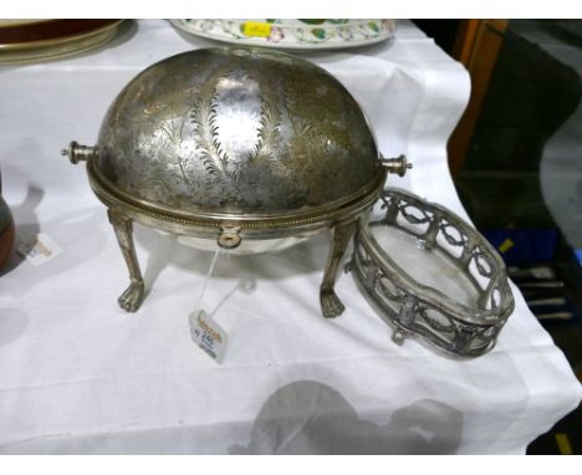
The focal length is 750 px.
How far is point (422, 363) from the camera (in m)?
0.796
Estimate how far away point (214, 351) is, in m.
0.774
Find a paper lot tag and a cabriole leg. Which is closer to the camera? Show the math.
Paper lot tag: pixel (39, 249), depth ≈ 89.5 cm
Cabriole leg: pixel (131, 261), depth ≈ 79.4 cm
Depths: 79.4 < 89.5
Answer: cabriole leg
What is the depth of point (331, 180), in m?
0.710
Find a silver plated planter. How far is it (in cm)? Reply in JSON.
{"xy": [432, 275], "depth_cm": 89.9}
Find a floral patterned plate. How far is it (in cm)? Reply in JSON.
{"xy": [292, 31], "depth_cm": 91.0}
